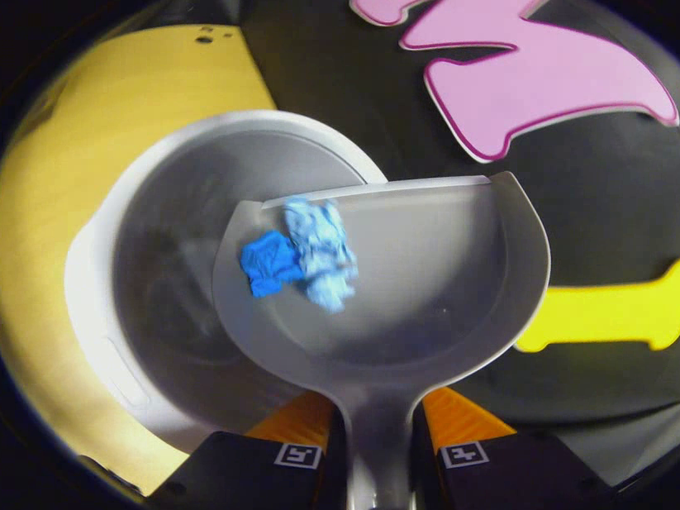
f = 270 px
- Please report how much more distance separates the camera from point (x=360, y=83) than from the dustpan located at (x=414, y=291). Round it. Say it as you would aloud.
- fourteen centimetres
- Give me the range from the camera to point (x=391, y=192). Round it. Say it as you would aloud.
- eighteen centimetres
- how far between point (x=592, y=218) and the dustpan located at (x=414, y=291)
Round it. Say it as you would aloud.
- twenty-five centimetres
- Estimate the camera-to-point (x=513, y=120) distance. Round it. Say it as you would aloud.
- twenty-one centimetres
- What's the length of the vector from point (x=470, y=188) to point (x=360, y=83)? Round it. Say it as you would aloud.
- twenty-eight centimetres
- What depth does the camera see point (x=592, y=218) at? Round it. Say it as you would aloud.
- nineteen centimetres
